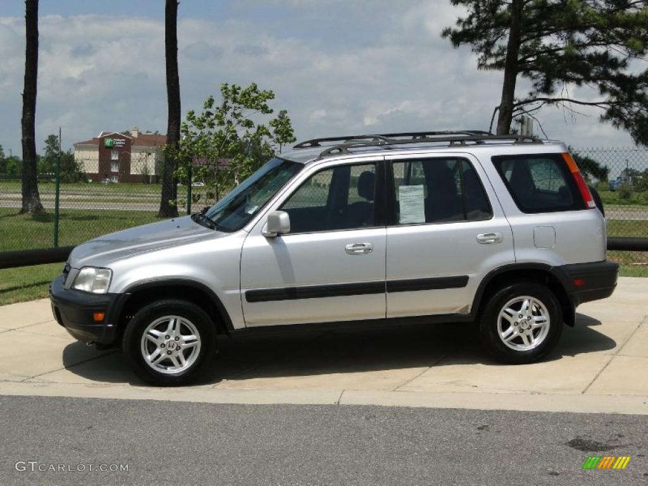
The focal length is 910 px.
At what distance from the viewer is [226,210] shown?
771 centimetres

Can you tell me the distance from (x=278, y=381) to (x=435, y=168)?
2.13 meters

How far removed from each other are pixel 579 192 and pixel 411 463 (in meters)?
3.26

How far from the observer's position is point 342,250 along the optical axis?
23.1 ft

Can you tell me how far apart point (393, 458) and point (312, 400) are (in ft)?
4.54

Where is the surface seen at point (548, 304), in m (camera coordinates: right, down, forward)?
(1.83, 0.50, 7.37)

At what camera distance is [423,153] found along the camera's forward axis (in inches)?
289

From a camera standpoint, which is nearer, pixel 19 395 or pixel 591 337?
pixel 19 395

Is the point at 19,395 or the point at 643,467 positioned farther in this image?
the point at 19,395

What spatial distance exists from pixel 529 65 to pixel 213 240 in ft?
40.3

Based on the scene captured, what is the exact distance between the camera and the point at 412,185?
23.9 feet

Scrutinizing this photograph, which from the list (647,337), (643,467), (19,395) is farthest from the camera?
(647,337)

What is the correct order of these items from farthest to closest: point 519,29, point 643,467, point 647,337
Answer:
point 519,29, point 647,337, point 643,467

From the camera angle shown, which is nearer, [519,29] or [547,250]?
[547,250]

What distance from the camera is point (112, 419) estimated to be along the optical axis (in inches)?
239

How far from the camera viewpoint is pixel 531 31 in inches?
678

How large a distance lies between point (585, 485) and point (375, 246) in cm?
278

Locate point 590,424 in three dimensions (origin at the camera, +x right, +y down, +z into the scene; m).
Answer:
(1.72, 1.17, 5.86)

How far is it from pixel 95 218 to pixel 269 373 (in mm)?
11780

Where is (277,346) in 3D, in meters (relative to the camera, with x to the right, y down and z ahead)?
(-0.43, 0.95, 8.33)

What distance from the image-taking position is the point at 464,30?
18.0 metres

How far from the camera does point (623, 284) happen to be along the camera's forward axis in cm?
1113

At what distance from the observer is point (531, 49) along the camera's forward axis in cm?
1764
